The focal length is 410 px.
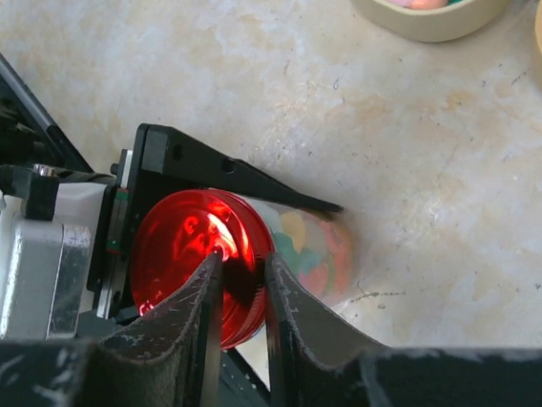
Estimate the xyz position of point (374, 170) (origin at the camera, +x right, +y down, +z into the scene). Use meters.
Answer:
(0.062, -0.020, 0.249)

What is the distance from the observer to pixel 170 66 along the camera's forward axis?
0.33 m

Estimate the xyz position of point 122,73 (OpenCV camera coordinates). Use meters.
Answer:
(-0.129, -0.113, 0.353)

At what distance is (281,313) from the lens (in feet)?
0.30

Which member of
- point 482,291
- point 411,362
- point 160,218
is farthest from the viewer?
point 482,291

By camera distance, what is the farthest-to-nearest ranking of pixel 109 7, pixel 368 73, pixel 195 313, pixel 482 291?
pixel 109 7 > pixel 368 73 > pixel 482 291 > pixel 195 313

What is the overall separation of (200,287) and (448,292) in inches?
6.58

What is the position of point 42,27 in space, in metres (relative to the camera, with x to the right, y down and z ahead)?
(-0.235, -0.181, 0.412)

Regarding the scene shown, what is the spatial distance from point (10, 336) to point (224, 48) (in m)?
0.24

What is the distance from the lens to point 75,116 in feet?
1.24

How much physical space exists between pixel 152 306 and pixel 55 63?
0.34 m

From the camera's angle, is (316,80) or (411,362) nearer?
(411,362)

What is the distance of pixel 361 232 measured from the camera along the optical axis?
25.0 cm

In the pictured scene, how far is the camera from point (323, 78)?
26.9 cm

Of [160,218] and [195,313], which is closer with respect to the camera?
[195,313]

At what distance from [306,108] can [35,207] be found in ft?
0.60

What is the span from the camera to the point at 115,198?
0.611 feet

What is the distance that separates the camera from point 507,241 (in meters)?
0.22

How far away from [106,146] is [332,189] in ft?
0.69

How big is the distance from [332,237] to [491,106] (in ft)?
0.36

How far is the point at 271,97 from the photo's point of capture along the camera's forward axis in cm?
28.5

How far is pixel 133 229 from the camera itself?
0.607ft

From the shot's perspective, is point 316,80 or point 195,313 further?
point 316,80
